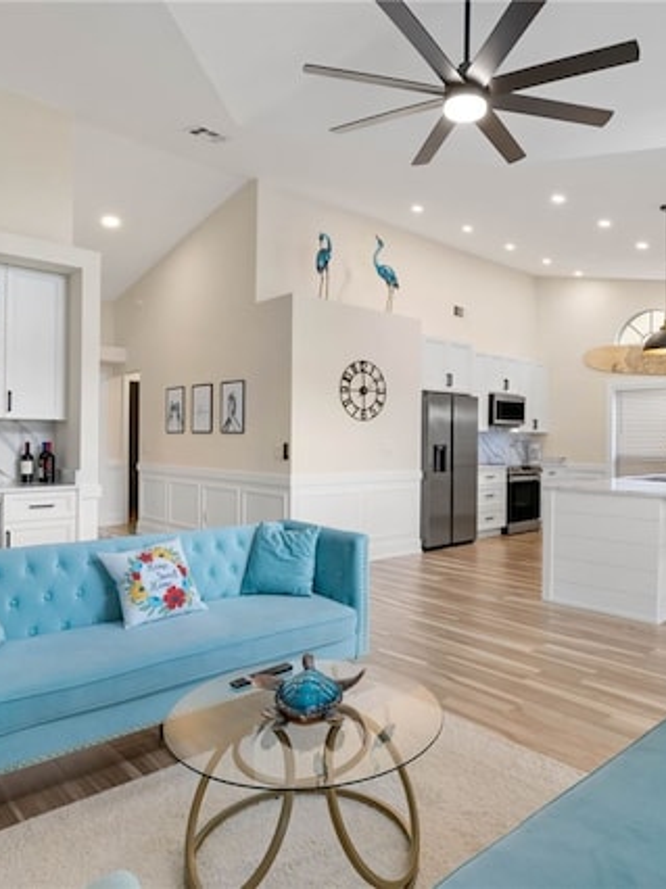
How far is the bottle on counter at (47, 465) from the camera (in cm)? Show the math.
Endpoints: (45, 441), (47, 484)
Physical span ≈ 32.2 cm
Span in the image = √((47 - 45)² + (484 - 441)²) = 43 px
Focal length ≈ 660 px
Depth = focal length × physical span / span in the image = 660 × 32.2 / 43 = 494.2 cm
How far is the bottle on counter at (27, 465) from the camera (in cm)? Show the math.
Endpoints: (26, 441), (26, 484)
Physical span ≈ 31.6 cm
Span in the image = 484 - 441 = 43 px
Depth = focal length × physical span / span in the image = 660 × 31.6 / 43 = 485.0 cm
